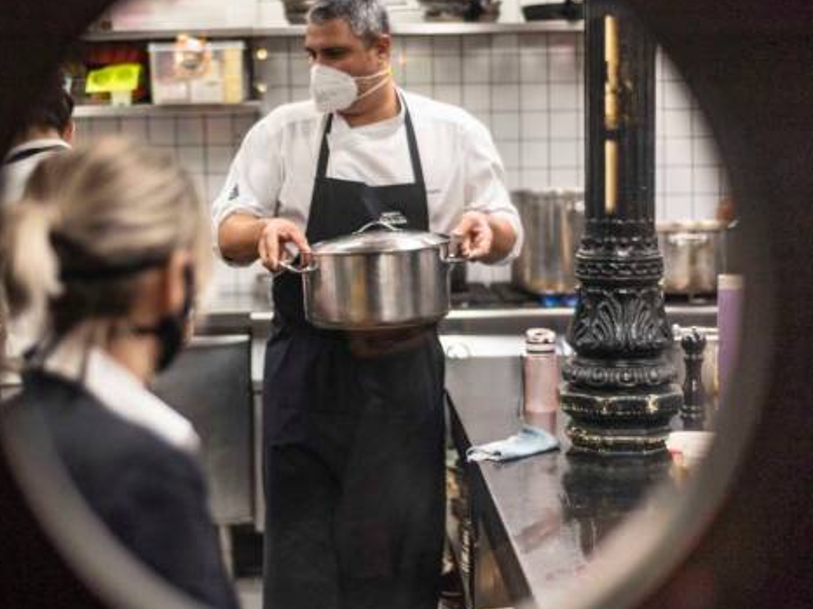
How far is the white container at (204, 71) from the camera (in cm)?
389.3
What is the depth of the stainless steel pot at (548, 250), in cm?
382.6
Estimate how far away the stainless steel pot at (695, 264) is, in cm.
366.6
